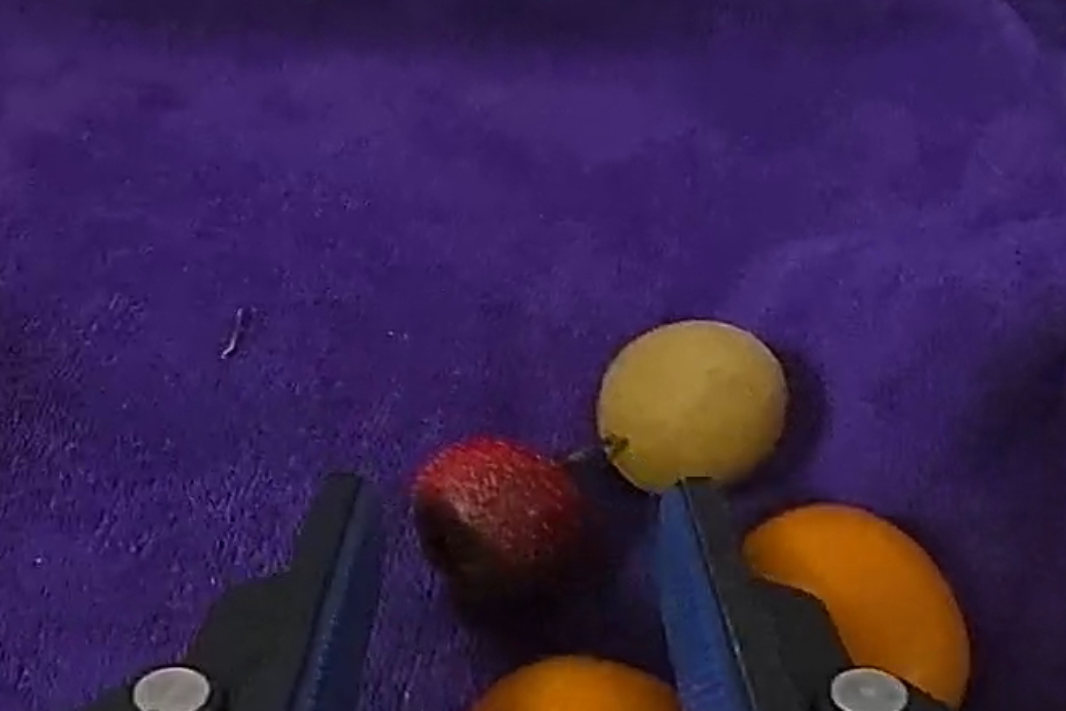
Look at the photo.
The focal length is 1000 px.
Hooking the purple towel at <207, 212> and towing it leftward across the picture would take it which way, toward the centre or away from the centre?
Away from the centre
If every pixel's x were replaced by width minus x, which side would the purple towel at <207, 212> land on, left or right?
Right
